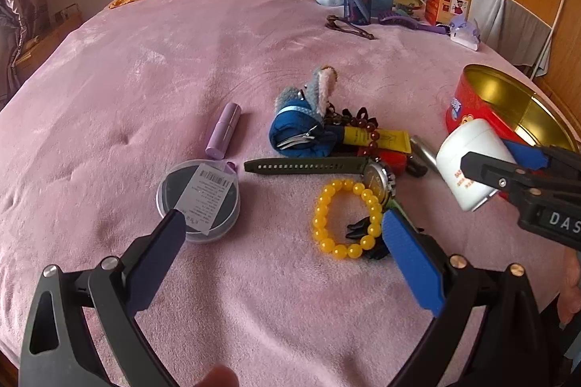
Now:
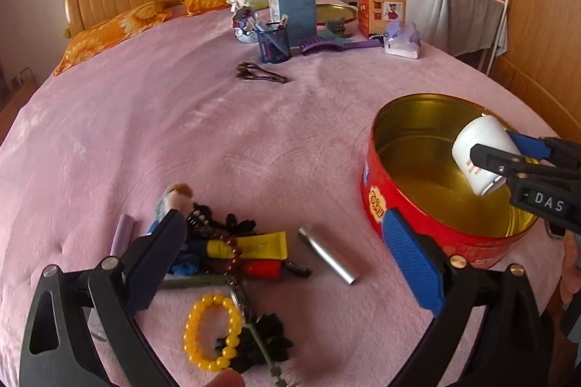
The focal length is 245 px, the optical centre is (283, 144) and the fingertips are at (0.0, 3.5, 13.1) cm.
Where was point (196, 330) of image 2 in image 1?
[326, 215]
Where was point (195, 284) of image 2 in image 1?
[324, 168]
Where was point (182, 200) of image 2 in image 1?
[332, 82]
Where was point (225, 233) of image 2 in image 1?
[363, 120]
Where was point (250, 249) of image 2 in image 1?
[384, 138]
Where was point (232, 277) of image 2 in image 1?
[370, 159]
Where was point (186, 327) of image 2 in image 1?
[316, 211]
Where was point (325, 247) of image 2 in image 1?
[434, 156]
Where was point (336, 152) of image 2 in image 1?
[425, 96]
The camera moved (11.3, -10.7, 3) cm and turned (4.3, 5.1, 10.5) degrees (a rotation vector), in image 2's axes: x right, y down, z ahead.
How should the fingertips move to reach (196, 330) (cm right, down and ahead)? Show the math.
In image 1: (326, 215)
Lens distortion: too large to triangulate
Estimated depth: about 17.1 cm
Right of the camera: about -8.2 cm
Down from the camera: about 17.6 cm
From the fingertips = (right, down, depth) - fingertips = (-8.2, 17.6, 17.1) - (0.0, 3.5, 13.1) = (-8.2, 14.1, 4.0) cm
Would closing now pinch that exact spot? no
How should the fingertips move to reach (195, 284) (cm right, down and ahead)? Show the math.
In image 1: (324, 168)
Lens distortion: too large to triangulate
Estimated depth: about 20.6 cm
Right of the camera: about -8.8 cm
Down from the camera: about 14.1 cm
From the fingertips = (right, down, depth) - fingertips = (-8.8, 14.1, 20.6) - (0.0, 3.5, 13.1) = (-8.8, 10.6, 7.5) cm
Would closing now pinch that exact spot? no
